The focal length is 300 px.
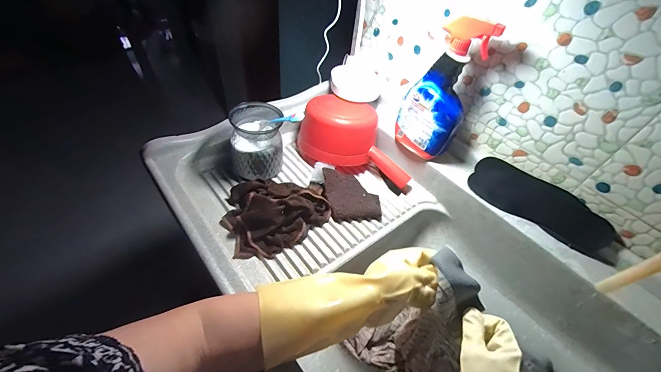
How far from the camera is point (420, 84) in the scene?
0.582 metres

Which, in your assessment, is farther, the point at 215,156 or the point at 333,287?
the point at 215,156

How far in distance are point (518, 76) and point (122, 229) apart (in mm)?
1535

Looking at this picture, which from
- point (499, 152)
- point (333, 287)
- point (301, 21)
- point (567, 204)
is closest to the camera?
point (333, 287)

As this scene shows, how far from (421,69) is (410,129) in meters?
0.146

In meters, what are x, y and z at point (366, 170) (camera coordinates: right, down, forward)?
(0.084, -0.037, 0.695)

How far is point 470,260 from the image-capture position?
646 mm

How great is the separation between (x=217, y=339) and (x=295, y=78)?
1451 mm

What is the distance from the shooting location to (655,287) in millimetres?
484

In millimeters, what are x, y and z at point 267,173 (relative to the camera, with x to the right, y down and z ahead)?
(-127, -26, 600)

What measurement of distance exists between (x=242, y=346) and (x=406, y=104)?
1.732ft

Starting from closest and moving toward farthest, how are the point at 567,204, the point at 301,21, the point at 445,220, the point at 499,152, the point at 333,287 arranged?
1. the point at 333,287
2. the point at 567,204
3. the point at 499,152
4. the point at 445,220
5. the point at 301,21

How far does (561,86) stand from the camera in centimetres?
47.6

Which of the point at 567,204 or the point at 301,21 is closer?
the point at 567,204

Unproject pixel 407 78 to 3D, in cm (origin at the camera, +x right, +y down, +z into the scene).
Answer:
(18.3, -25.3, 70.0)

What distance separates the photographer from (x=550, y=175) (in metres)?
0.549

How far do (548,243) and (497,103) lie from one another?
272mm

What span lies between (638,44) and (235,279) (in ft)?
2.081

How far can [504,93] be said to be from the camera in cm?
54.8

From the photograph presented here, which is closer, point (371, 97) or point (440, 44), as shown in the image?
point (440, 44)

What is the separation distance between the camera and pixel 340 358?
0.523 metres

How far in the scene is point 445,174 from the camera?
63.3cm

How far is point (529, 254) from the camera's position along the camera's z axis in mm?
554
